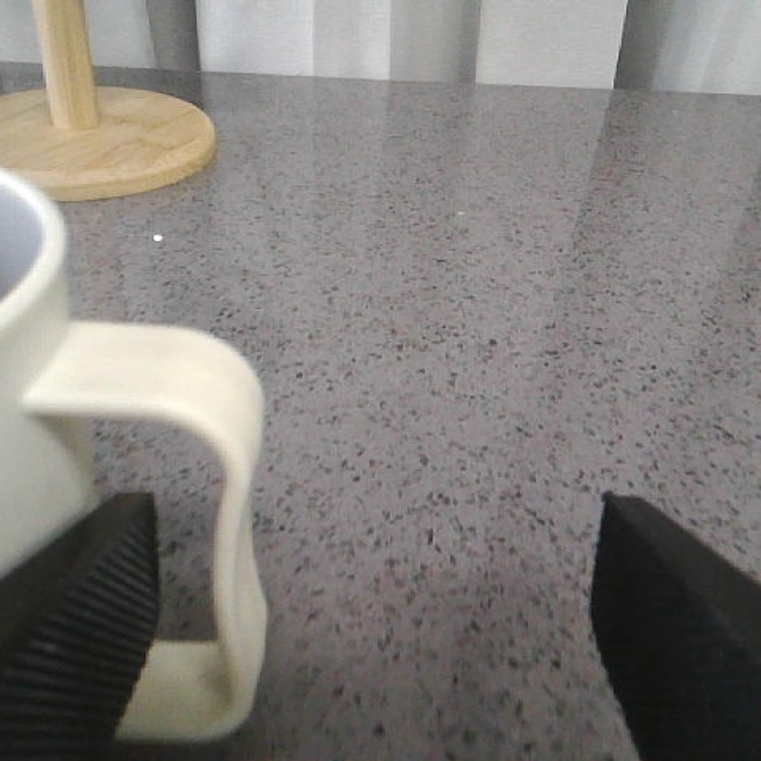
For the jaws to point directly at the wooden mug tree, the camera frame direction is up.
